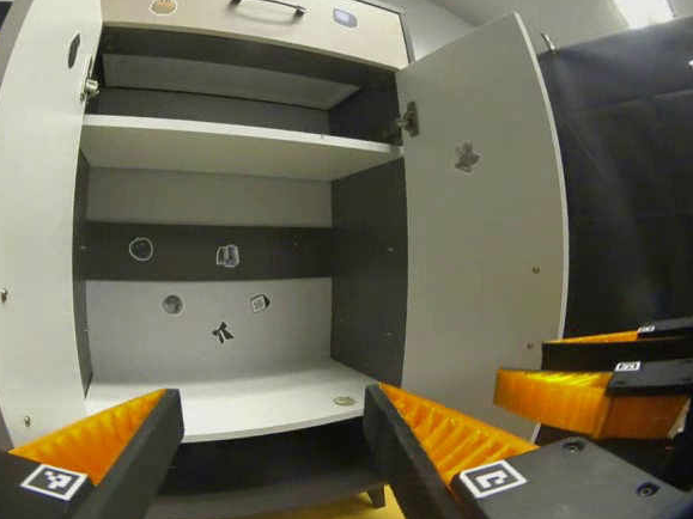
Would you say the shoe cabinet near 213,254 or the point at 175,145 is farther from the camera?
That's the shoe cabinet near 213,254.
please estimate depth for the point at 330,261
It's about 0.83 metres away.
So how far away from us is the point at 351,110 in this picture?
Its depth is about 0.72 metres.
Work out how far the shoe cabinet near 213,254 is from the point at 163,200.
Close to 0.15 metres.
I want to know how far the point at 175,145 is from the point at 351,110.
Roughly 0.38 metres in a straight line.
Would the point at 163,200 be farther from the viewpoint than the point at 585,276? (Y/N)
N
Need depth of the point at 150,92 from the camera.
0.62 metres, roughly.
does the camera sit more than 1 metre from the point at 407,255
(Y/N)
N
